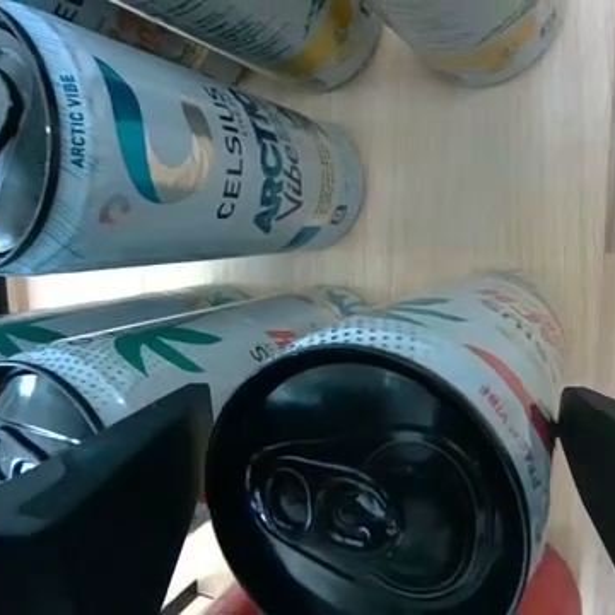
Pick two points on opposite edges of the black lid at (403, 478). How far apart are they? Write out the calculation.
Physical span ≈ 5.0 cm
Opposite edges: (207, 480), (514, 478)
Apparent span = √((514 - 207)² + (480 - 478)²) = 307 px
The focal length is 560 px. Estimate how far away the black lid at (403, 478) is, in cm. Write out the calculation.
Distance = focal length × physical span / apparent span = 560 × 5.0 / 307 = 9.1 cm
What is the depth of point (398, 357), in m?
0.082
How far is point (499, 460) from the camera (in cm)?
7.9
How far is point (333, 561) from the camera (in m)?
0.091
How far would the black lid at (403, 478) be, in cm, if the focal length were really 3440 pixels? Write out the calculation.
Distance = focal length × physical span / apparent span = 3440 × 5.0 / 307 = 56.0 cm
